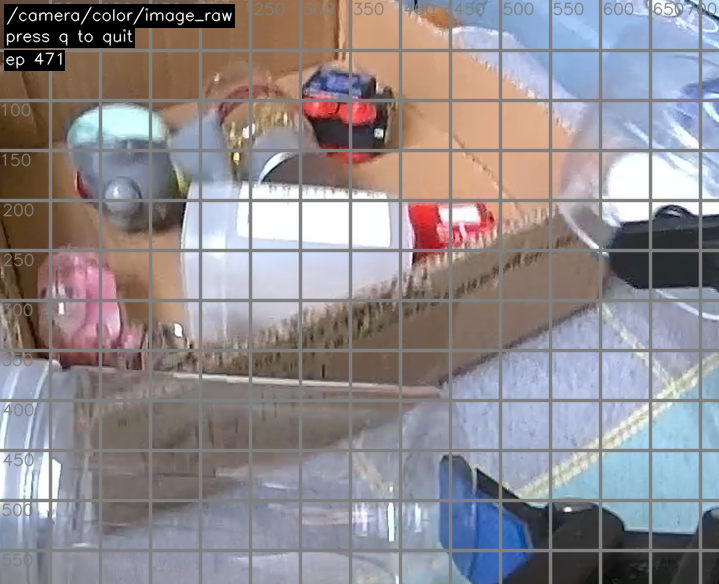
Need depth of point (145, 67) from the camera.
39.2 cm.

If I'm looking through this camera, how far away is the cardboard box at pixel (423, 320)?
25.7 cm.

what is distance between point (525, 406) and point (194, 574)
21.5 cm.

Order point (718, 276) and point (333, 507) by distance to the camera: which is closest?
Point (333, 507).

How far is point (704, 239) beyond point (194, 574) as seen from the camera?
4.7 cm.

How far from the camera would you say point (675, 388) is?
31.3 cm.

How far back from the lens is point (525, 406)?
30.2 cm.

